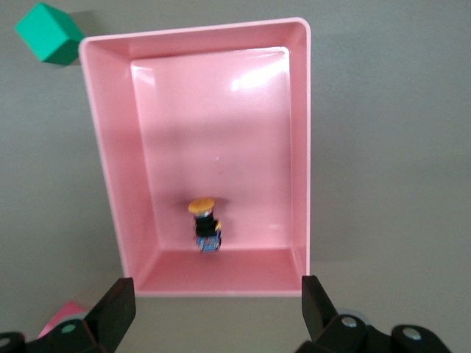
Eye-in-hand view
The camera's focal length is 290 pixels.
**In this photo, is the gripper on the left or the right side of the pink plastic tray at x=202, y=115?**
Right

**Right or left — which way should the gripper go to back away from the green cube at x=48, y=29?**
Right

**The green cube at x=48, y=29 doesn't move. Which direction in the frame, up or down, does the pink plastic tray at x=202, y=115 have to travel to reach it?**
Up

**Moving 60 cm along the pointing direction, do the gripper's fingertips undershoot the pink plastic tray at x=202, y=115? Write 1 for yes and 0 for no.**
0

